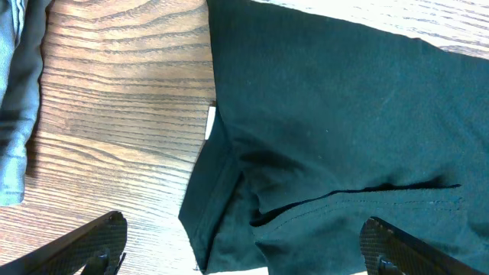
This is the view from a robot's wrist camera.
1. Of left or right, which half of the picture lacks the part of the dark cloth seen at (348, 140)?
Left
2. For the grey garment seen at (23, 17) to come early in a sideways sweep across the picture, which side should the sweep start on, right or left?
Left
